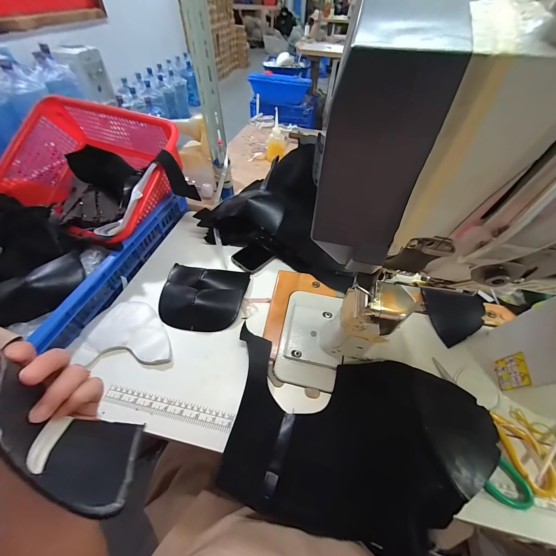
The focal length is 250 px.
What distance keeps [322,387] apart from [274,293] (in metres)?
0.198

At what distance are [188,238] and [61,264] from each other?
255 millimetres

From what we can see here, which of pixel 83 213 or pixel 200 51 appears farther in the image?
pixel 83 213

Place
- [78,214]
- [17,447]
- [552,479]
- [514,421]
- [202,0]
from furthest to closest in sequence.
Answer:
[78,214], [202,0], [514,421], [552,479], [17,447]

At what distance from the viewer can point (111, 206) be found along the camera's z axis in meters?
0.603

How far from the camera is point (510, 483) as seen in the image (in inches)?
13.15

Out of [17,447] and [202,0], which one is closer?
[17,447]

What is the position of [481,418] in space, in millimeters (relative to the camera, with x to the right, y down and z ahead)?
(301, 209, 372)

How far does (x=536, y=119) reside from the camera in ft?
0.343

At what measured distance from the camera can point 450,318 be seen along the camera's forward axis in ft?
1.528

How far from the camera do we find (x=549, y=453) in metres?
0.346

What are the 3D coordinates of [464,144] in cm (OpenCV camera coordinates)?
(8.6, -6.1, 11.5)

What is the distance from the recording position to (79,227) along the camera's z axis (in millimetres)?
533

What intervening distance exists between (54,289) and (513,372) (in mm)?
782

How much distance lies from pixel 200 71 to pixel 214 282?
1.366ft

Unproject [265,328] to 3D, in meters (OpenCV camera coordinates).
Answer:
(-0.024, 0.095, 0.471)

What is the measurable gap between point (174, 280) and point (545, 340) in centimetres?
61.7

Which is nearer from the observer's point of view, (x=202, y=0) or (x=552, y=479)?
(x=552, y=479)

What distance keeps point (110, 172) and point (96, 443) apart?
1.853ft

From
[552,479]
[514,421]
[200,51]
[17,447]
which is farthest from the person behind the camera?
[200,51]

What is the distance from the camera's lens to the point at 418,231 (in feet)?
0.530

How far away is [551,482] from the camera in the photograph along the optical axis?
1.081 ft

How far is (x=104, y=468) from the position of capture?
0.238 m
